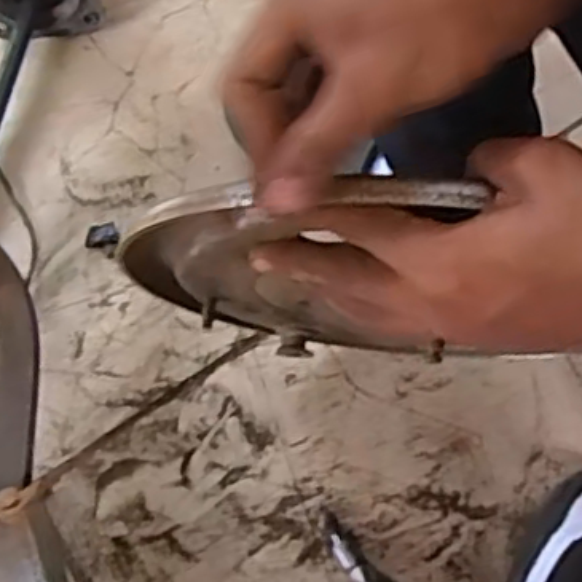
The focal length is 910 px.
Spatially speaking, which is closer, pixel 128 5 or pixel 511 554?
pixel 511 554

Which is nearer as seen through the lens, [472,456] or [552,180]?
[552,180]

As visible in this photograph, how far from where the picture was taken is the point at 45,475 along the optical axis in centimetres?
61.6

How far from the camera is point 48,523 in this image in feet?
1.996

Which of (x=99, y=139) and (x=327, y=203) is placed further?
(x=99, y=139)

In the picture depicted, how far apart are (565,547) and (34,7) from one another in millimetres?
545

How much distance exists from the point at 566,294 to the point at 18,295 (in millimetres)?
384

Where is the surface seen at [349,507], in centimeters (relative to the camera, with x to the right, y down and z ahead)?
(3.9, 14.6, 61.8)

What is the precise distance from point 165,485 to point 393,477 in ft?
0.511

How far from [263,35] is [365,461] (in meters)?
0.363

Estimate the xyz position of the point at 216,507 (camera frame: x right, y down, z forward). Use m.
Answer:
(-0.051, 0.147, 0.618)

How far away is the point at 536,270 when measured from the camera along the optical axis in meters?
0.325

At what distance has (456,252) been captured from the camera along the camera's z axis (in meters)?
0.336

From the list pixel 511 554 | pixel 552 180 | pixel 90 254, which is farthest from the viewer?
pixel 90 254

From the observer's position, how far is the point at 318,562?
1.995 feet

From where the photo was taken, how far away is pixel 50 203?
684mm

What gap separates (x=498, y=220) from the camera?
1.092ft

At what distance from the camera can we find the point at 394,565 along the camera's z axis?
607 mm

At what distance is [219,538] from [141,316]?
0.546ft

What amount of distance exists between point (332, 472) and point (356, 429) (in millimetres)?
34

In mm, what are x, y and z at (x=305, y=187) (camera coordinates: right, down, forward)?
(5, -39, 345)

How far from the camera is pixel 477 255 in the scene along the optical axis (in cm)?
33.3

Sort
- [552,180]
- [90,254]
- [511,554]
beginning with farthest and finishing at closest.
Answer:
[90,254], [511,554], [552,180]
